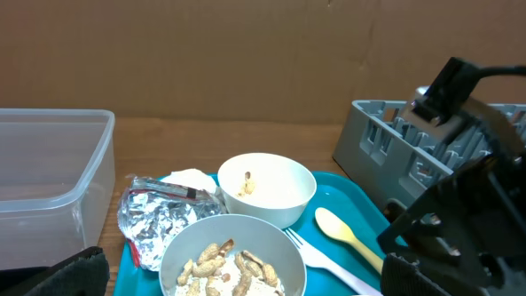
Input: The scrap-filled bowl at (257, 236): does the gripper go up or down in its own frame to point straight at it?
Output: down
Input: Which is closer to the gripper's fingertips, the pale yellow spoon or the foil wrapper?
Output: the foil wrapper
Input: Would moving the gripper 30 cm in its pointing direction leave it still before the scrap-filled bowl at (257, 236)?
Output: no
